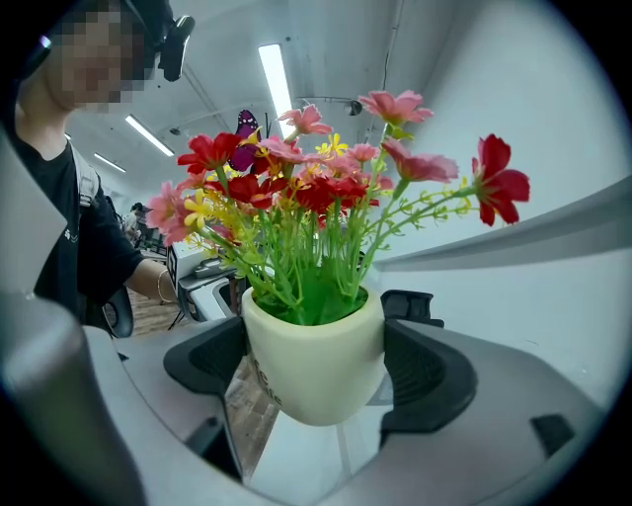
distance from camera to the surface at (434, 308): 93 centimetres.
distance from camera to the surface at (310, 143): 234 centimetres.
distance from camera to the surface at (401, 246): 147 centimetres.
distance from camera to the surface at (356, 134): 196 centimetres.
distance from camera to the surface at (430, 275): 108 centimetres.
distance from camera to the surface at (387, 161): 204 centimetres.
range to the surface at (204, 128): 190 centimetres.
true distance the surface at (434, 308) to the surface at (356, 134): 248 centimetres.
